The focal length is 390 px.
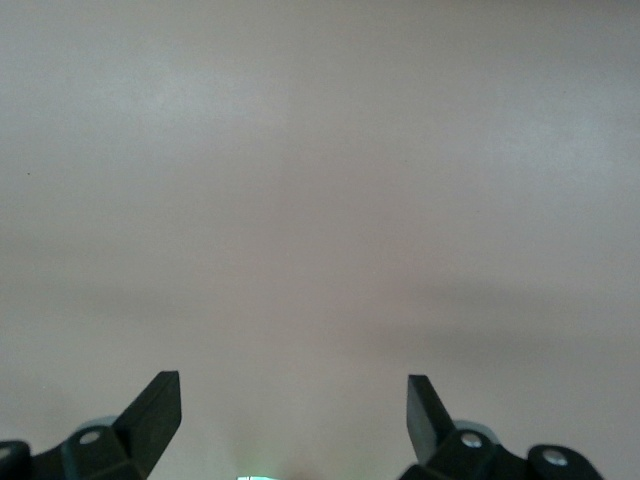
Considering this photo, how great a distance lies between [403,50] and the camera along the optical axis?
52.8 cm

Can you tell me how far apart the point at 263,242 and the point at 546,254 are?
0.423m

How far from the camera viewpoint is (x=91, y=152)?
0.566 meters

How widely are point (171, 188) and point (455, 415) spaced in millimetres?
571

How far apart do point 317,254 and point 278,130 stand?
0.189m

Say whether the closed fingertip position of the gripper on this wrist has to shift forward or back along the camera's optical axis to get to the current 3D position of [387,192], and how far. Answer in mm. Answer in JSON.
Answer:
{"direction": "forward", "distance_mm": 400}

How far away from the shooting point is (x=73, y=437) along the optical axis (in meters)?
0.128

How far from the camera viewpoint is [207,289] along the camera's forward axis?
598 mm

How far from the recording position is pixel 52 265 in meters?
0.598

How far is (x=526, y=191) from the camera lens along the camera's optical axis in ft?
1.830

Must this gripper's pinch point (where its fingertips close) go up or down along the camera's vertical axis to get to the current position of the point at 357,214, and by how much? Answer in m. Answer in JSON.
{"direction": "up", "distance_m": 0.100}

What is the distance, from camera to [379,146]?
0.553 m

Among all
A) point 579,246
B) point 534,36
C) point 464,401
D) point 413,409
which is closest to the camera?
point 413,409

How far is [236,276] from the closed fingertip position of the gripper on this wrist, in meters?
0.446

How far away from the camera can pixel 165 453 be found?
65.4 cm

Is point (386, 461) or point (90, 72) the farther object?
point (386, 461)

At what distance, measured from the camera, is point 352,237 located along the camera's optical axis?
577 mm

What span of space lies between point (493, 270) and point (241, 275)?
0.381 metres

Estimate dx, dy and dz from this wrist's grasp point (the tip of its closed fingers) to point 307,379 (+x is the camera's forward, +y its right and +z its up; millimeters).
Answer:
(457, -13, -162)

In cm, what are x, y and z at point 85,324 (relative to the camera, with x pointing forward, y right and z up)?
(61.5, -38.0, -13.3)

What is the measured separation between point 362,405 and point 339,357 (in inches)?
3.63

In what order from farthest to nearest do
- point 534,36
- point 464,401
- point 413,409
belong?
point 464,401, point 534,36, point 413,409

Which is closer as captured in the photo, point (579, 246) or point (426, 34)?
point (426, 34)

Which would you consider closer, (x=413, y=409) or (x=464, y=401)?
(x=413, y=409)

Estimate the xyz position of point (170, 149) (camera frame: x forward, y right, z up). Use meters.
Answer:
(0.562, -0.222, 0.134)

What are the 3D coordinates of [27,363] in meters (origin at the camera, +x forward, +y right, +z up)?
(0.630, -0.485, -0.201)

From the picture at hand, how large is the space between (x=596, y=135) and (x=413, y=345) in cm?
40.2
